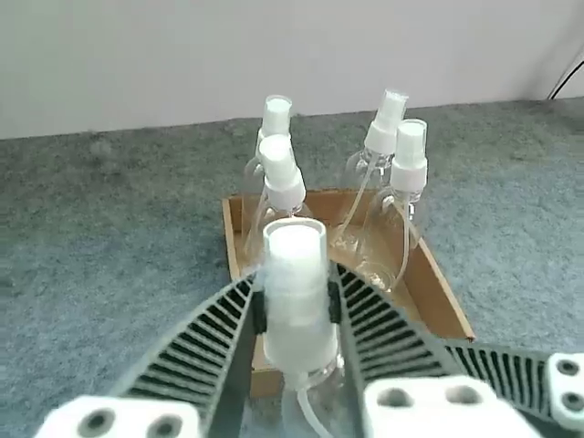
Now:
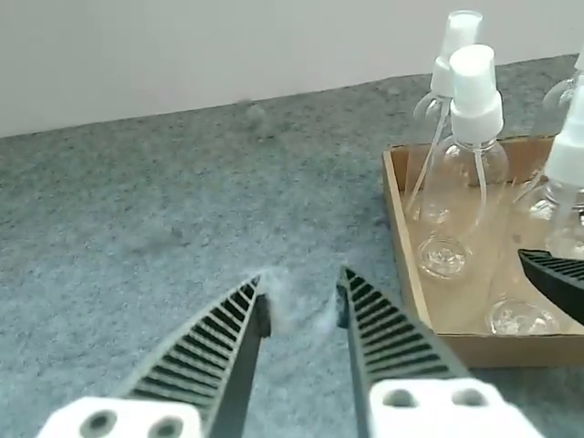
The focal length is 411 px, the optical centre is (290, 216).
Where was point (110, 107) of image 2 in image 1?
out of view
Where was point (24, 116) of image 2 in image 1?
out of view
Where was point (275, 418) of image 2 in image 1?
hidden
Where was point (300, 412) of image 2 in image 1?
hidden
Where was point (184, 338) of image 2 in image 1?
on the gripper
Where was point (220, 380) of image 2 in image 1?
on the gripper
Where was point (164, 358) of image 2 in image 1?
on the gripper
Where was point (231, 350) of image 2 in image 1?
on the gripper
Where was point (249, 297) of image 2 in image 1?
on the gripper
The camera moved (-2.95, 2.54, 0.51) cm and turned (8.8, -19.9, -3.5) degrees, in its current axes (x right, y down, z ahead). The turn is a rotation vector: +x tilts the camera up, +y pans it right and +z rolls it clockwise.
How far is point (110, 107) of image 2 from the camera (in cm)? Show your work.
Same point in image 1: out of view, so can't triangulate
Estimated depth ≈ 47.1 cm
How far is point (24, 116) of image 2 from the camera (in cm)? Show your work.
Same point in image 1: out of view, so can't triangulate
Estimated depth ≈ 47.0 cm
